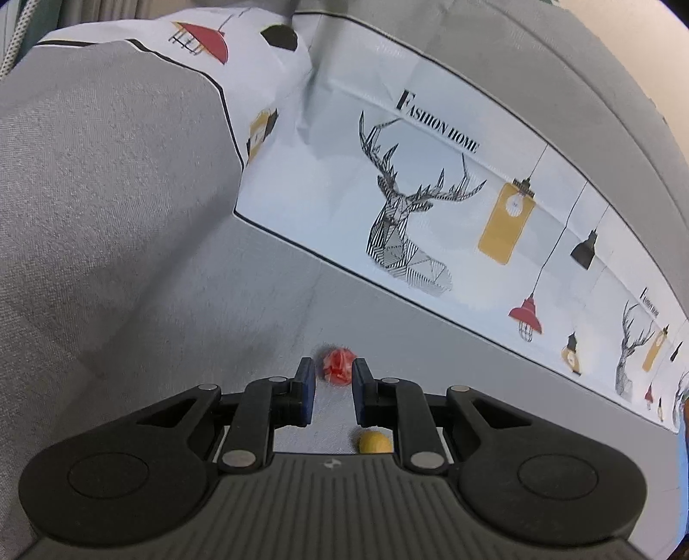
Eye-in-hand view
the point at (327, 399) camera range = 25.4cm
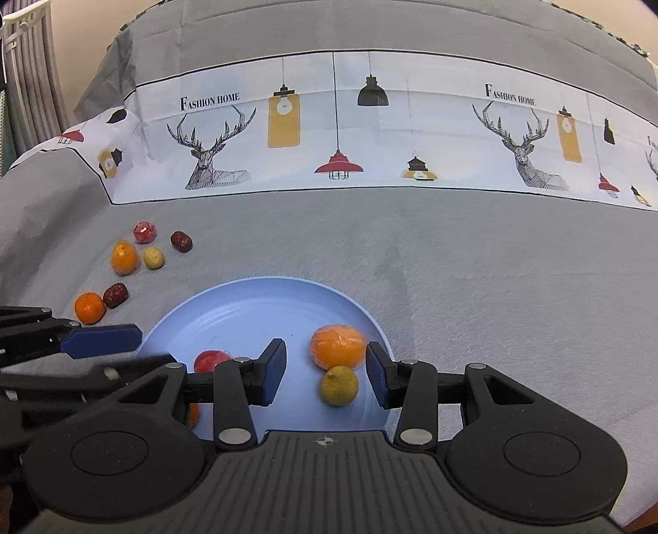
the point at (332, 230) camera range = 37.3cm
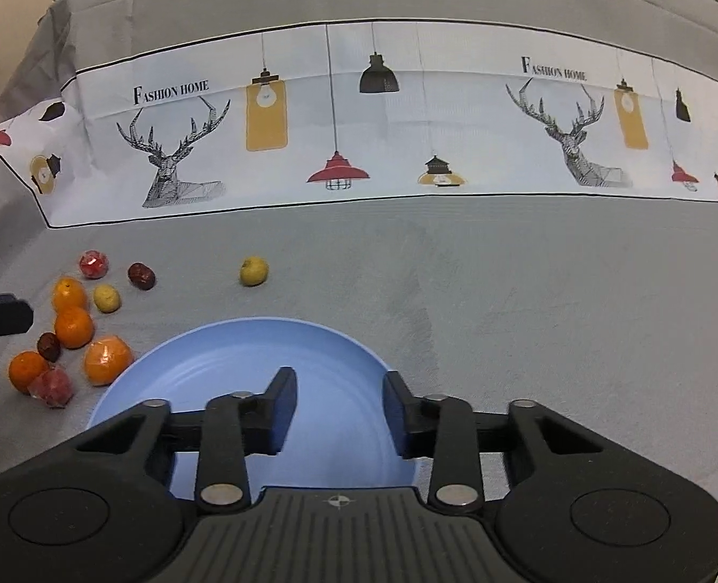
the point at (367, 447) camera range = 21.6cm
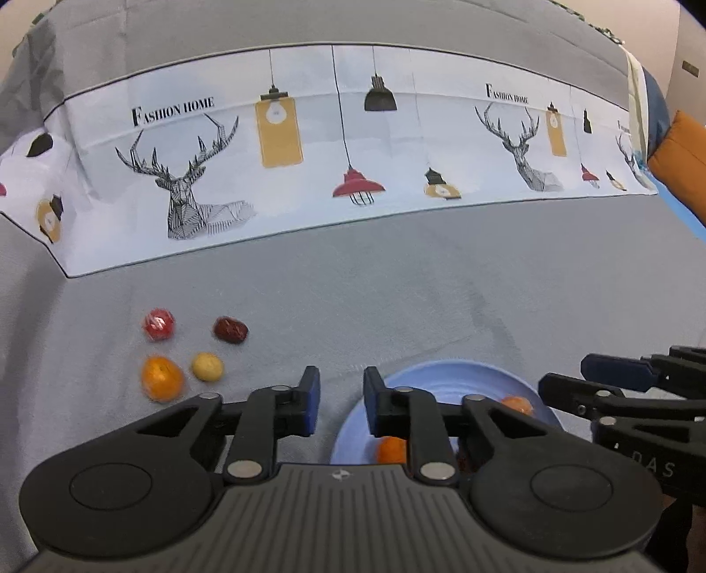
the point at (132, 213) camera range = 39.2cm
